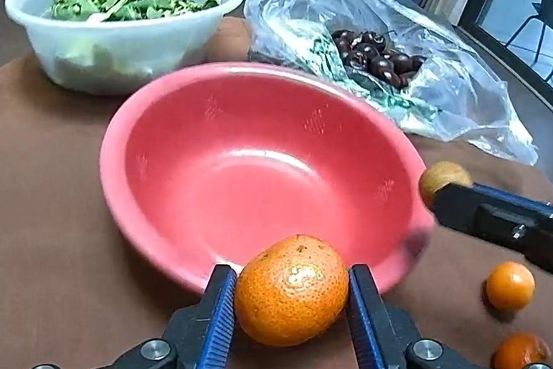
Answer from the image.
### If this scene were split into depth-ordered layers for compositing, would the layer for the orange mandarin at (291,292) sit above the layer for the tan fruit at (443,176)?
yes

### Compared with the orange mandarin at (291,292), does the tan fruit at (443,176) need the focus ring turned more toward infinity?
yes

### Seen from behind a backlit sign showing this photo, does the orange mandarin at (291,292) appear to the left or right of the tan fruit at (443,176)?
right

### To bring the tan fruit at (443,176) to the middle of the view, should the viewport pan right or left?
right

